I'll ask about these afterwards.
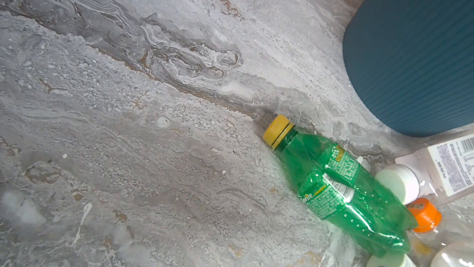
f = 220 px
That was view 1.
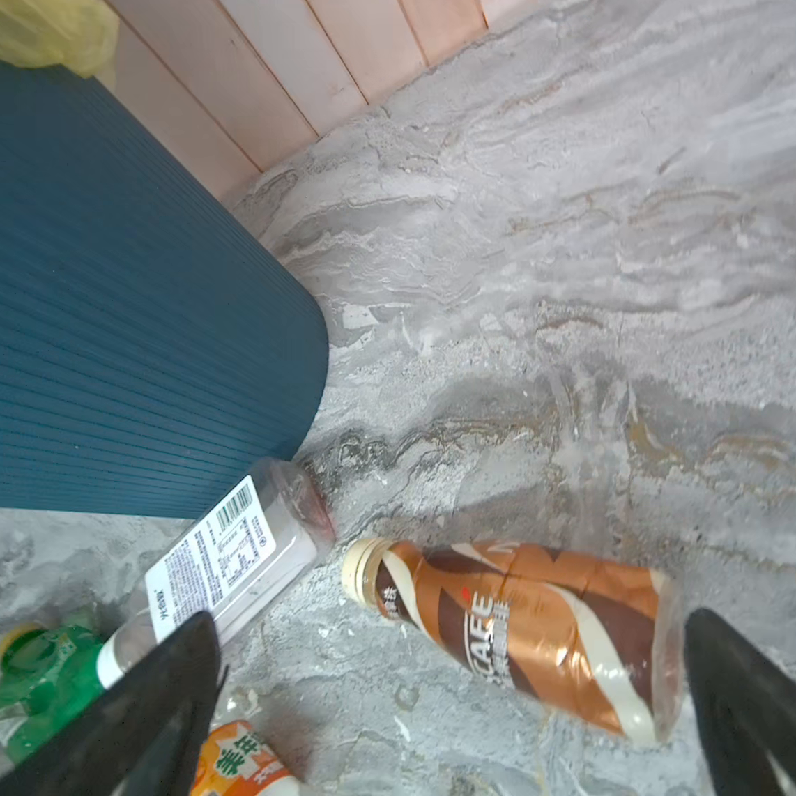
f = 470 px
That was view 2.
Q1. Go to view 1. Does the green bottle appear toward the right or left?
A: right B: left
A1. A

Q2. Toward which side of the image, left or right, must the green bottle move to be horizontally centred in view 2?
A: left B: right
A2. B

